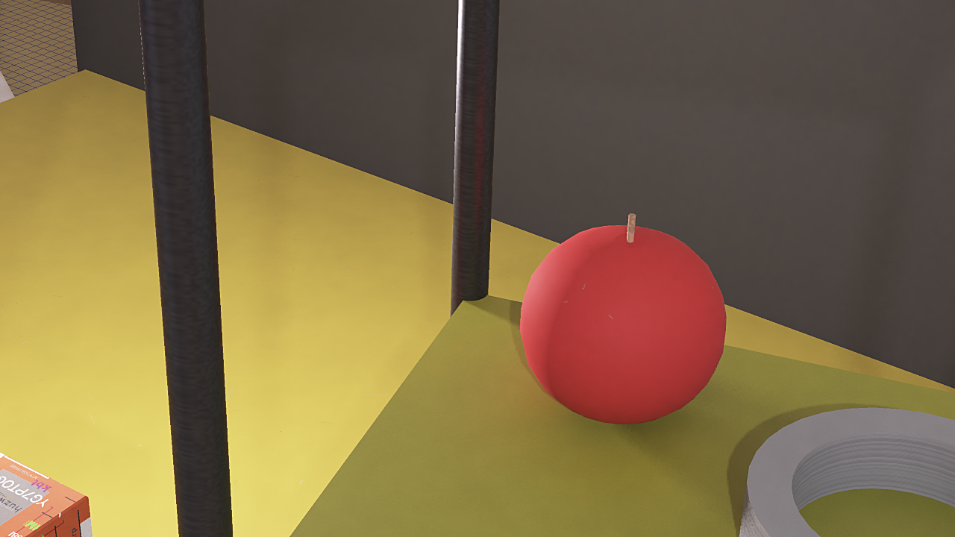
Where along the depth axis is the spot at (950, 209), counting from the camera in centimeters? -> about 111.5 cm
Find the distance between the spot at (539, 187) and the camera. (in centimeters) -> about 132.7 cm
Q: distance between the spot at (733, 424) and the spot at (653, 405) in centimeters? -> about 4.5 cm
